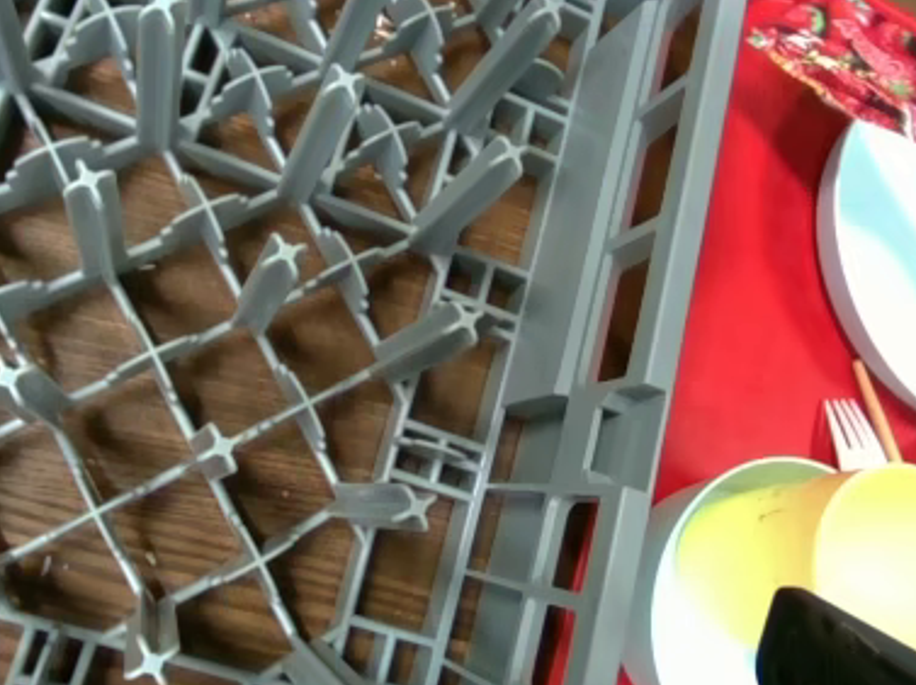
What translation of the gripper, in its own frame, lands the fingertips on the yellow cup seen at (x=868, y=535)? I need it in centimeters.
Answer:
15.5 to the right / 8.6 down / 12.4 forward
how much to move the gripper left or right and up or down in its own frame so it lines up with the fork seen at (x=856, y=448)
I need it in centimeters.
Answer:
21.3 to the right / 11.8 down
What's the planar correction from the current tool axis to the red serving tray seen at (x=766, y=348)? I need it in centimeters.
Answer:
17.5 to the right / 8.0 down
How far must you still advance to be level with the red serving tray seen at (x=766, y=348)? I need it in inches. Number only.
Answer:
9.7
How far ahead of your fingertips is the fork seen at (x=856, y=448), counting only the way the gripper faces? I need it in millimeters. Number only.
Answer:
223
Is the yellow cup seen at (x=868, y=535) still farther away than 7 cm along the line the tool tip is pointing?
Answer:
yep
